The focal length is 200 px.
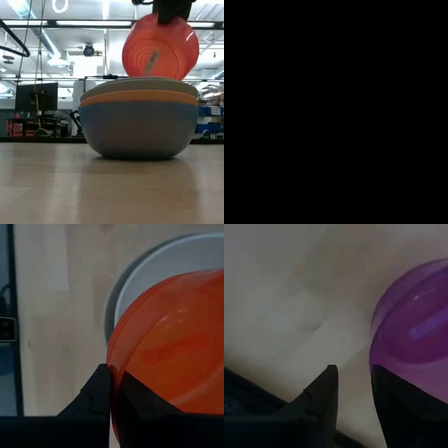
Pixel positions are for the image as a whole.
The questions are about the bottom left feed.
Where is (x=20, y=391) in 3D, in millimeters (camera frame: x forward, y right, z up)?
(362, -174, -104)

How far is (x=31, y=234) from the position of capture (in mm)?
365

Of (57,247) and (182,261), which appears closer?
(182,261)

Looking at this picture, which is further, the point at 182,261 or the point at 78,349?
the point at 78,349

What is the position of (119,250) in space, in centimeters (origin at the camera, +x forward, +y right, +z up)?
(30.2, 1.1, 12.7)

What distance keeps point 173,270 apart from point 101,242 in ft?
0.460

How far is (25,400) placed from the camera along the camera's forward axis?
1.172 ft

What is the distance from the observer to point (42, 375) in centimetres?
34.6

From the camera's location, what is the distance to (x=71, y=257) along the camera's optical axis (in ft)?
1.089

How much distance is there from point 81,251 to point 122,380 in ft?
0.963

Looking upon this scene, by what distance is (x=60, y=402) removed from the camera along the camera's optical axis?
0.331 metres

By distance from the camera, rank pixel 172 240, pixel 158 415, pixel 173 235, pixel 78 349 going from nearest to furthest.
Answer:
1. pixel 158 415
2. pixel 172 240
3. pixel 173 235
4. pixel 78 349

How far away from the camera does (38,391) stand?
348mm

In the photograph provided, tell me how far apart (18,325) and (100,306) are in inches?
6.69

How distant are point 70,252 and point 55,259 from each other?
31 millimetres

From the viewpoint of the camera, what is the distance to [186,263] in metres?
0.223

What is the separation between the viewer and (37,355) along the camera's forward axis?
35.1cm
